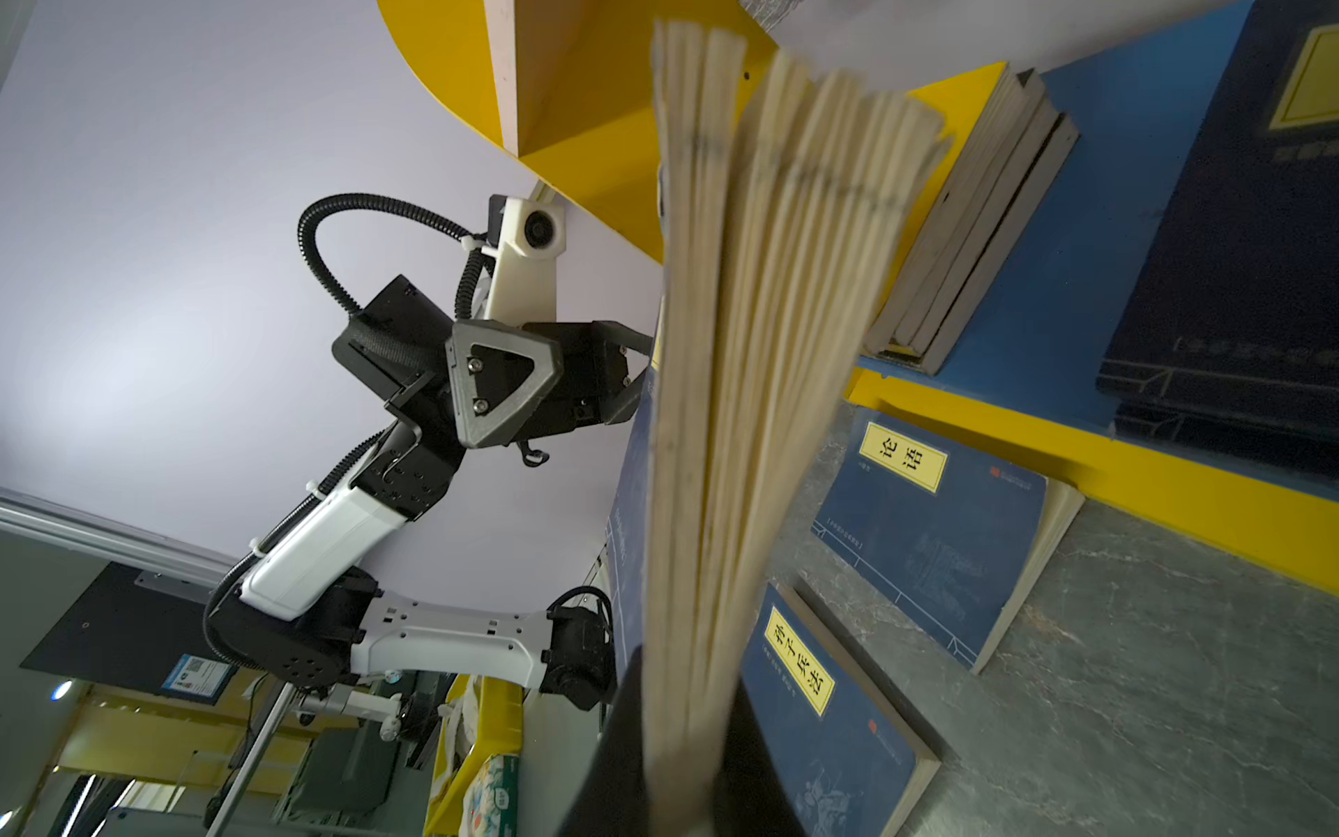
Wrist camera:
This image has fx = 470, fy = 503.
1. Before I do anything, I need to know how wide the navy book at (941, 521) is. A rough figure will do.
Approximately 18 cm
2. Report the depth value at the navy book at (941, 521). A rough figure will do.
Approximately 36 cm
